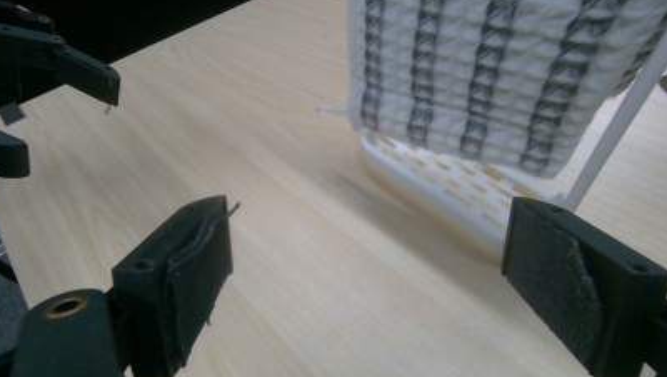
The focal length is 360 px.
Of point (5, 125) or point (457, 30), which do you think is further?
point (5, 125)

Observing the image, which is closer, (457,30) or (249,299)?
(457,30)

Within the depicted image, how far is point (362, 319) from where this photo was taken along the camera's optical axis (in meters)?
0.218

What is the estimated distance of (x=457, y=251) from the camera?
0.795ft

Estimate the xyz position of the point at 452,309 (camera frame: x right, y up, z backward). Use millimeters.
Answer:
(71, -73, -217)

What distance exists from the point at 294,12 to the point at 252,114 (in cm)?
23.6

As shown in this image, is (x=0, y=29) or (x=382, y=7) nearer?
(x=382, y=7)

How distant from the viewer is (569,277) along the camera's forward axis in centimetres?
7.6

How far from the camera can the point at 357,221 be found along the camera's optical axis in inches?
10.51

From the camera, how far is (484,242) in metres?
0.229

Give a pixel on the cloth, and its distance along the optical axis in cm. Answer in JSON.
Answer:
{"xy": [496, 65], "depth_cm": 17.4}

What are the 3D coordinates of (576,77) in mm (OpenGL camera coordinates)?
(105, 48, -156)

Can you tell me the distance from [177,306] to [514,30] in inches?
6.59

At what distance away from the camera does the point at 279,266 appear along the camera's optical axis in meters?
0.249

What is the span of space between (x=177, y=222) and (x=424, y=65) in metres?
0.164

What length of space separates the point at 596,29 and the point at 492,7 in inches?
1.61

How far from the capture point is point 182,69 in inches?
17.48

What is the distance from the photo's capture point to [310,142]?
331 mm
